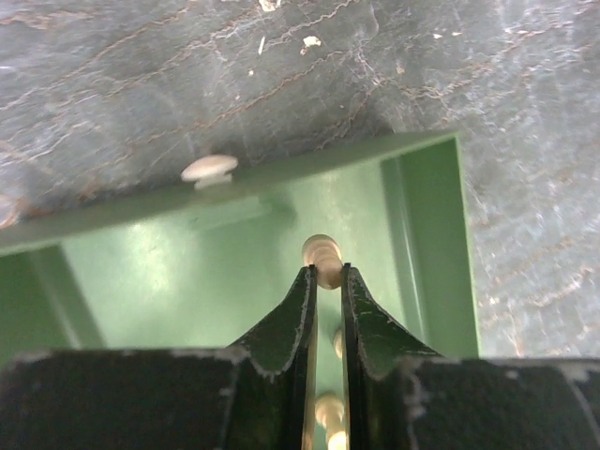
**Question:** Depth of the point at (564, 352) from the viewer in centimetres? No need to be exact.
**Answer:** 25 centimetres

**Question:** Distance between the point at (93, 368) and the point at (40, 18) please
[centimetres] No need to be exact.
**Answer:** 19 centimetres

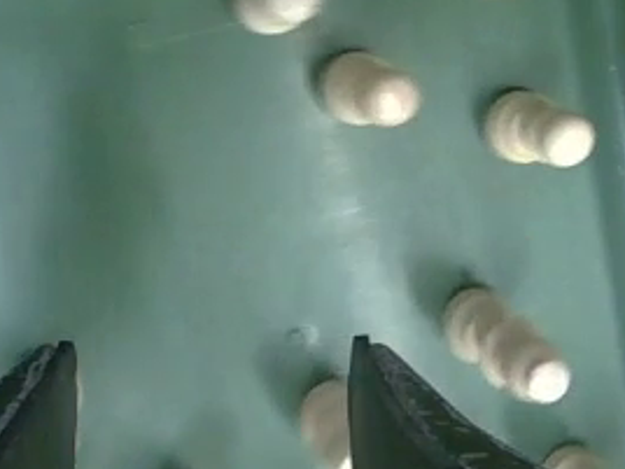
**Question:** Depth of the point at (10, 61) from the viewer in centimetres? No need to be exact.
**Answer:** 21 centimetres

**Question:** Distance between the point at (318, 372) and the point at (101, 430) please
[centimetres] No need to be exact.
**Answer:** 5 centimetres

